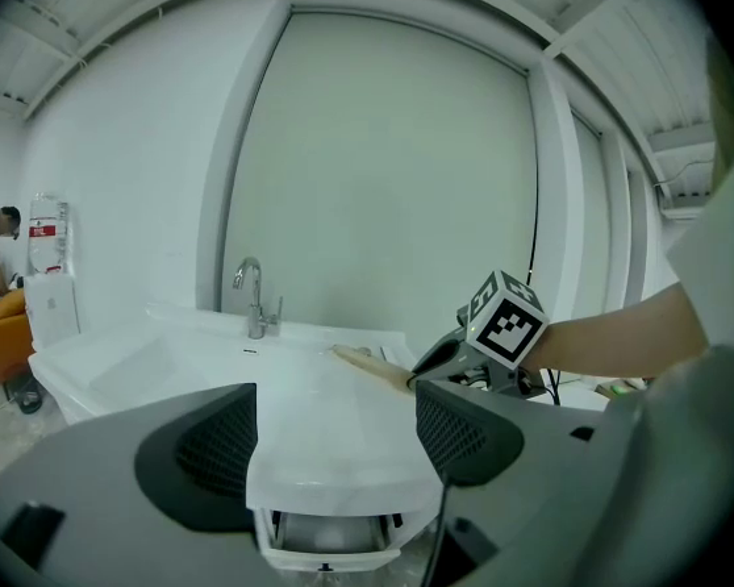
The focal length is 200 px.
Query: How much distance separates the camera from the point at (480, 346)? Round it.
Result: The point at (480, 346) sits about 18cm away.
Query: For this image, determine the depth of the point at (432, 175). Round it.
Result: It's roughly 74cm from the lens.
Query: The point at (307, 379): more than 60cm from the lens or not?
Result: No.
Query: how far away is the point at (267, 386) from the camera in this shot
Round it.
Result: That's 46cm.
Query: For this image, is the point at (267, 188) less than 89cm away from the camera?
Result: Yes.
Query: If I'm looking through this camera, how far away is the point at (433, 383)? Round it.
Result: Around 9cm.
